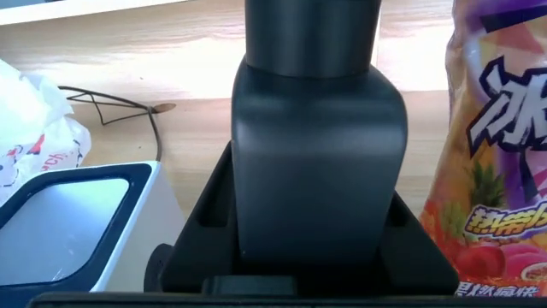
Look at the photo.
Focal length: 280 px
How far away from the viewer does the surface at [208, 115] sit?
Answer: From where the picture was taken, the surface at [208, 115] is about 43.4 cm away.
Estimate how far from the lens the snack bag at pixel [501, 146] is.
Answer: Seen from the camera, the snack bag at pixel [501, 146] lies at a depth of 9.2 cm.
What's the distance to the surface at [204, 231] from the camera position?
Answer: From where the picture was taken, the surface at [204, 231] is about 7.5 cm away.
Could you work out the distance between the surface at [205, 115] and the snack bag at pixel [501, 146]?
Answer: The vector from the surface at [205, 115] to the snack bag at pixel [501, 146] has a length of 39.2 cm.
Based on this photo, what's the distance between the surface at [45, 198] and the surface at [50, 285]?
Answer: The surface at [45, 198] and the surface at [50, 285] are 7.6 cm apart.
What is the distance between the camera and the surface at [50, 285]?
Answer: From the lens, the surface at [50, 285] is about 11.7 cm away.
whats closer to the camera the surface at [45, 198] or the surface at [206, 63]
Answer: Comparing the surface at [45, 198] with the surface at [206, 63], the nearer to the camera is the surface at [45, 198].
